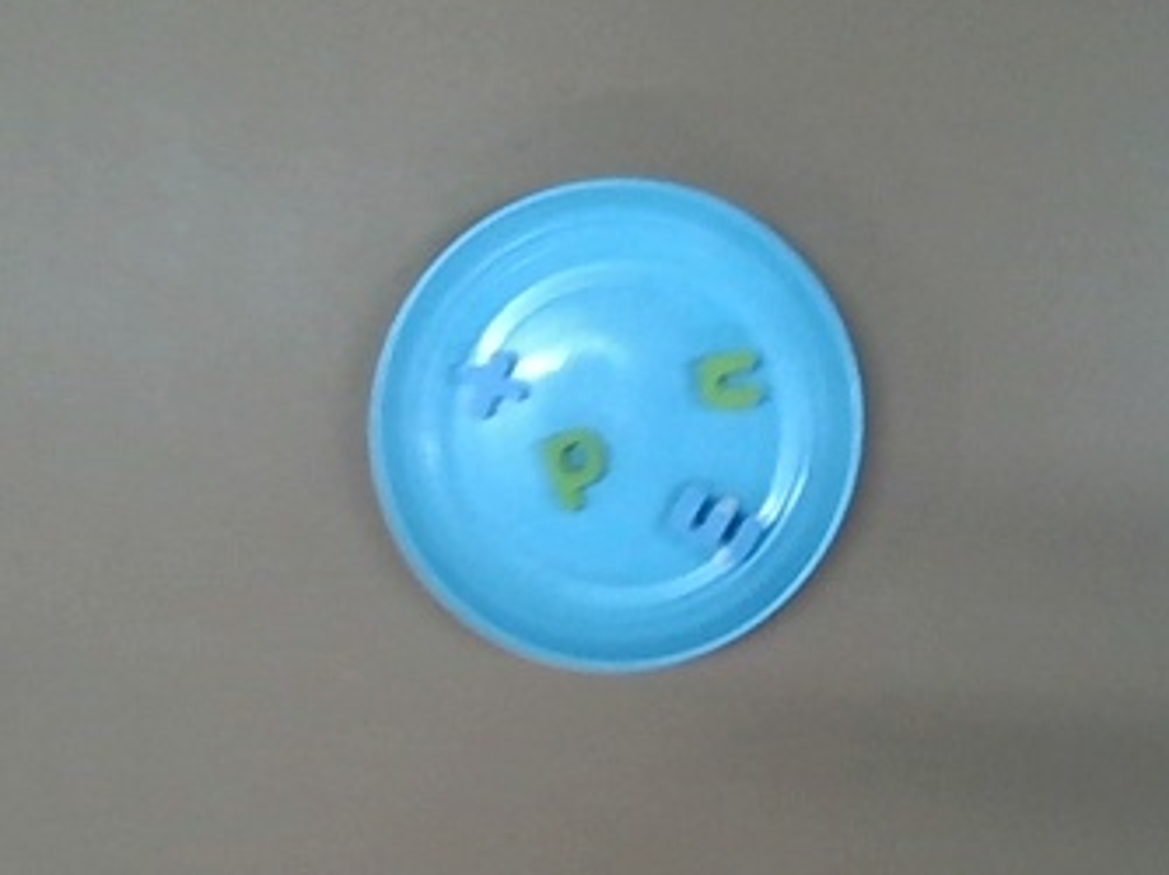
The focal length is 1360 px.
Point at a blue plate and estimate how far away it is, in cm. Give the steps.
Pixel: (617, 393)
Opposite edges: (506, 646), (727, 204)
Size in pixels = √((727 − 506)² + (646 − 204)²) = 494 px
Real size ≈ 20.0 cm
Distance from the camera = focal length × real size / size in pixels = 1360 × 20.0 / 494 = 55.1 cm
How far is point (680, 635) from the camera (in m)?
0.568
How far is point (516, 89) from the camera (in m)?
0.560
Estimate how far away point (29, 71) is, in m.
0.579
